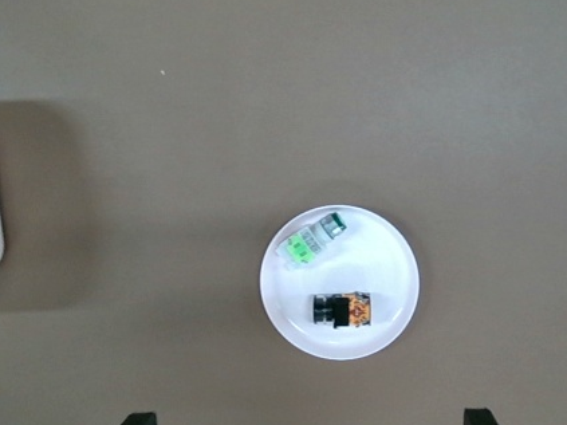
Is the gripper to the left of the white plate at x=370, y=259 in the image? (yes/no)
yes
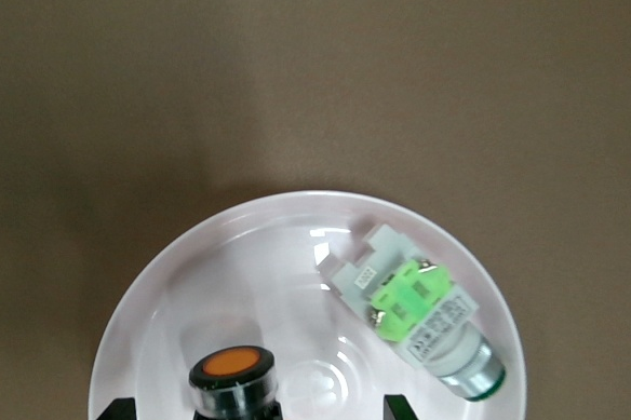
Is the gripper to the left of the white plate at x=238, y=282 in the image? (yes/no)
no
